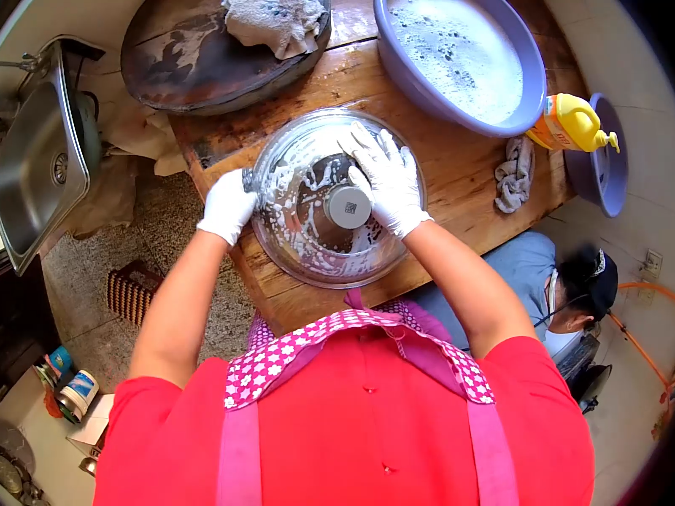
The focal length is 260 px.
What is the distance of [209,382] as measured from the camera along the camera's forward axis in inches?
6.84

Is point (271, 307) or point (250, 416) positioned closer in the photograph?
point (250, 416)

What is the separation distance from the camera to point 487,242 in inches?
20.67

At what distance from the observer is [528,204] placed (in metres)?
0.515

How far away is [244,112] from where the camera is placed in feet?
1.294

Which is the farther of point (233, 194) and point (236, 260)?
point (236, 260)

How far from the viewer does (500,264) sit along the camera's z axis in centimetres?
52.5

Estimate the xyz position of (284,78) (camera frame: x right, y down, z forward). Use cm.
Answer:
(-7.7, -27.7, 33.7)

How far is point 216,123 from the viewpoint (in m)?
0.391

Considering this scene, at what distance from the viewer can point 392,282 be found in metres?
0.524

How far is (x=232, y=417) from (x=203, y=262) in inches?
8.19

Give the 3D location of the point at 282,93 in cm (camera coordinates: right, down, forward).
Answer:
(-9.1, -28.3, 39.2)

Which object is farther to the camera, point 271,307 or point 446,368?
point 271,307

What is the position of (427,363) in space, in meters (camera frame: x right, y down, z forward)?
(0.071, 0.085, 0.180)

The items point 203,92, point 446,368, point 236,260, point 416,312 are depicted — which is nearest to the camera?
point 446,368

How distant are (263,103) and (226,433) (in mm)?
473

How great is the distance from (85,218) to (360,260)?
952 mm

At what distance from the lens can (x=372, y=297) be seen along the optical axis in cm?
52.6

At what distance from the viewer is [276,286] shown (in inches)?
19.48

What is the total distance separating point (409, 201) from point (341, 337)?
225 millimetres

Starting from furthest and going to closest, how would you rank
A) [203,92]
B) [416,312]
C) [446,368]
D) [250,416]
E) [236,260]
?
[416,312] > [236,260] > [203,92] > [446,368] > [250,416]

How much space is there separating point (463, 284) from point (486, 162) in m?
0.341

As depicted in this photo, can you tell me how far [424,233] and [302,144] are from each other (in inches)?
8.80
